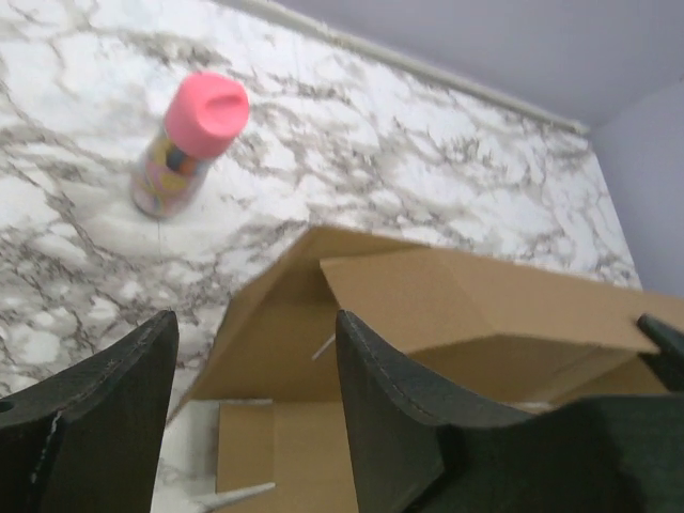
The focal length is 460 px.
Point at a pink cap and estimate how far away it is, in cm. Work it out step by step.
Location: (205, 120)
Edges: (188, 154), (226, 78)
Size in the image = √((226 - 188)² + (154 - 78)²) = 85 px
Real size ≈ 4.8 cm
Depth = focal length · real size / size in the image = 460 · 4.8 / 85 = 26.0 cm
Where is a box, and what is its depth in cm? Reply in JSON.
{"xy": [527, 331], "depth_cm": 20.1}
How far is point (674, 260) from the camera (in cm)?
69.3
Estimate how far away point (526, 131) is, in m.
0.68
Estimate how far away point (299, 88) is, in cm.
48.0
